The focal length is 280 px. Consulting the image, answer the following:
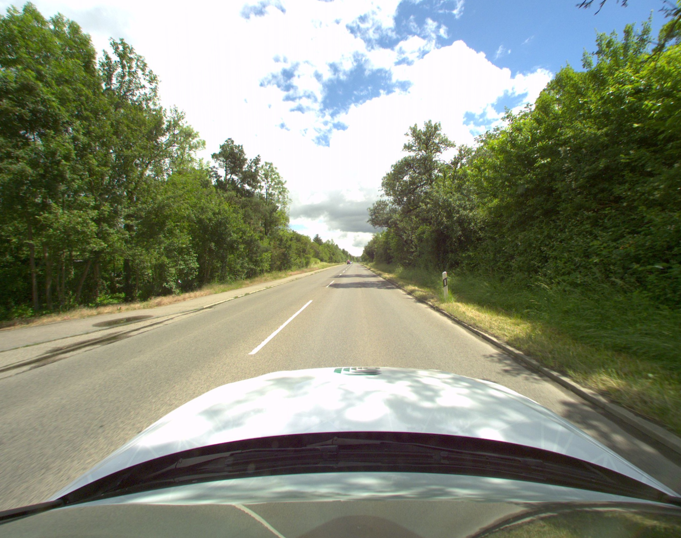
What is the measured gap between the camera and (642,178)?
284 inches

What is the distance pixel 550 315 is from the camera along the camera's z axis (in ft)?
20.6

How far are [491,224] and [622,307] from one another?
9766 mm

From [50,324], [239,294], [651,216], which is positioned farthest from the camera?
[239,294]

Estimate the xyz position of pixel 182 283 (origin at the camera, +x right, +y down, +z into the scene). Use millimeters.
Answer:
(-10470, 912, 19486)

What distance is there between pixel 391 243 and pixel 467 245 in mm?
27594

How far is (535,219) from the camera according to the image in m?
10.0

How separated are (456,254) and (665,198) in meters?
11.8

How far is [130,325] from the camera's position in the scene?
28.7 ft

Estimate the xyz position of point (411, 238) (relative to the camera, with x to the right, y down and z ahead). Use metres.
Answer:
(7.47, -3.17, 29.03)

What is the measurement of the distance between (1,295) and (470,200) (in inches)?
888

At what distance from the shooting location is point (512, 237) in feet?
34.2

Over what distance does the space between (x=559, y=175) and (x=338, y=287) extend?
37.0 ft

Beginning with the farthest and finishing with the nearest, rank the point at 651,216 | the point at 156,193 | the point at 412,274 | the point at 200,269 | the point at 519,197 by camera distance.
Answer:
the point at 412,274
the point at 200,269
the point at 156,193
the point at 519,197
the point at 651,216

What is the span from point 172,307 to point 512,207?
47.1ft

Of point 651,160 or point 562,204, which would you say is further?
point 562,204

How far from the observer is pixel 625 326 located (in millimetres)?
4911

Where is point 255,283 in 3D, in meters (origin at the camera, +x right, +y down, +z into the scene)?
(-6.99, 1.21, 23.99)

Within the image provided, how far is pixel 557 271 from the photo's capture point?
8.14 m

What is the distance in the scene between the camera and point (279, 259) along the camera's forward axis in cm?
4087

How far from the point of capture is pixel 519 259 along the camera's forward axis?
9.78 m

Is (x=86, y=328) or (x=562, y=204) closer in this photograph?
(x=86, y=328)

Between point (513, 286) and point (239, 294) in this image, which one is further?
point (239, 294)
